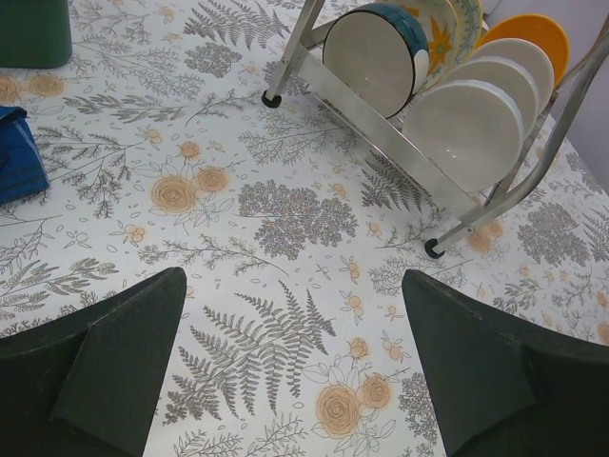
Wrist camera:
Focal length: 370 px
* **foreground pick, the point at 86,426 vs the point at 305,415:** point at 86,426
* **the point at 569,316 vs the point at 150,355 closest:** point at 150,355
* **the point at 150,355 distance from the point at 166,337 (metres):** 0.014
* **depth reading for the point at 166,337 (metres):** 0.129
